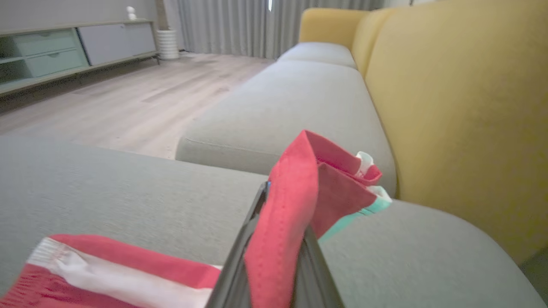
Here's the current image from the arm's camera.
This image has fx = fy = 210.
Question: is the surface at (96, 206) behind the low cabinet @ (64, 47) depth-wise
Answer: no

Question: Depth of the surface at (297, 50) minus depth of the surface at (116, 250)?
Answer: 154.5 centimeters farther.

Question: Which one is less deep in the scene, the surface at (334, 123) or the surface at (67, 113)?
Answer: The surface at (334, 123), it seems.

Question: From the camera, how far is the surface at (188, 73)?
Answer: Around 235.5 centimeters.

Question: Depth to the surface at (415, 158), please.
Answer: Estimated at 45.2 centimeters.

